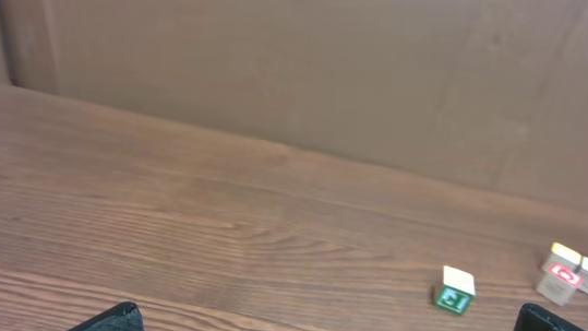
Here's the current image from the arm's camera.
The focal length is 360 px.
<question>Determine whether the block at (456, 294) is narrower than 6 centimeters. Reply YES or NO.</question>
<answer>YES</answer>
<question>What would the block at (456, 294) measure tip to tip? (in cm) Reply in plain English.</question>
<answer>That's around 4.1 centimeters.</answer>
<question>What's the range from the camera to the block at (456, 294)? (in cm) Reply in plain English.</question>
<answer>That's 33.8 centimeters.</answer>
